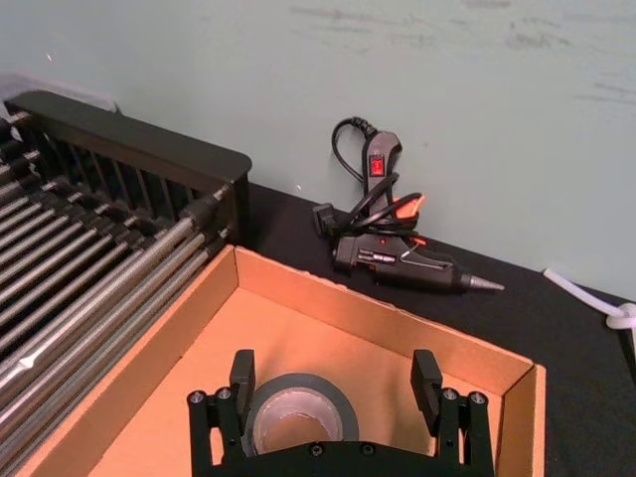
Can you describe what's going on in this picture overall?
A black gripper with two fingers reaches over an open cardboard box that has a roll of grey tape inside. Behind the box, a black glue gun with its cord bundled up lies on a dark surface against a pale wall. On the left is a black rack-like object with a row of metal rods.

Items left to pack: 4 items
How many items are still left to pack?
4 items

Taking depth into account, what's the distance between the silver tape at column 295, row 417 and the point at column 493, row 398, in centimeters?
11.9 centimeters.

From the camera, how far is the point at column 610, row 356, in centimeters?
25.9 centimeters.

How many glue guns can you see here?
There is one glue gun.

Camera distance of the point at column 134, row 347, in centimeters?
20.3 centimeters.

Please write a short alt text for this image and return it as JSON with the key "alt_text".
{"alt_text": "A black two-fingered gripper above a cardboard box holding a roll of tape, with a glue gun lying behind it"}

